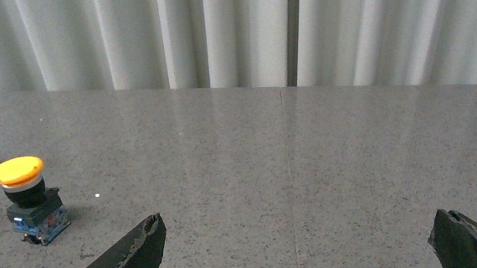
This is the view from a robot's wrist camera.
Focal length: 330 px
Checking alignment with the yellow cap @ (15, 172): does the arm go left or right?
Left, judging by the image.
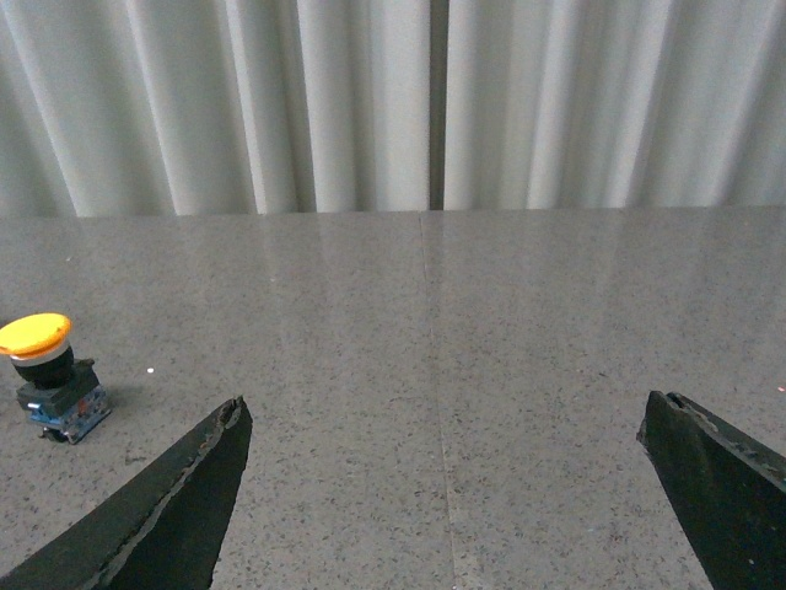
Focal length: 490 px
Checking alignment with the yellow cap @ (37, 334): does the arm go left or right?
Left, judging by the image.
